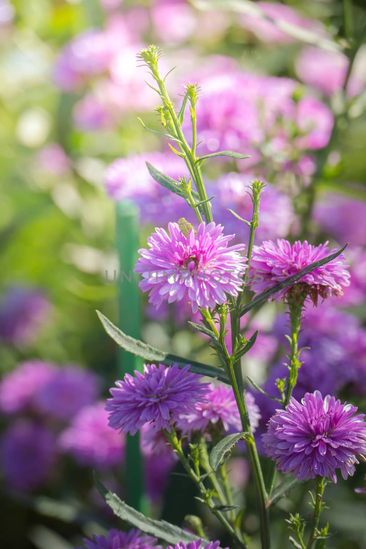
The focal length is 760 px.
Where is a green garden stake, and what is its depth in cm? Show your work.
Pixel: (129, 328)
Endpoints: (124, 201), (135, 508)
Apparent size = √((135 - 124)² + (508 - 201)²) = 307 px
Real size ≈ 15.5 cm
Depth = focal length × real size / apparent size = 760 × 15.5 / 307 = 38.4 cm
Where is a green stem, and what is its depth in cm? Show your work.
Pixel: (293, 362)
Endpoints: (270, 495), (301, 295)
Apparent size = √((301 - 270)² + (495 - 295)²) = 202 px
Real size ≈ 7.3 cm
Depth = focal length × real size / apparent size = 760 × 7.3 / 202 = 27.5 cm
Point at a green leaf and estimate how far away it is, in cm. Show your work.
Pixel: (158, 353)
Endpoints: (96, 313), (229, 382)
Apparent size = √((229 - 96)² + (382 - 313)²) = 150 px
Real size ≈ 5.2 cm
Depth = focal length × real size / apparent size = 760 × 5.2 / 150 = 26.3 cm
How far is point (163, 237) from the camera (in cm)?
25.6
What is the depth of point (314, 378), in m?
0.359
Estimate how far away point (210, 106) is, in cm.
44.4
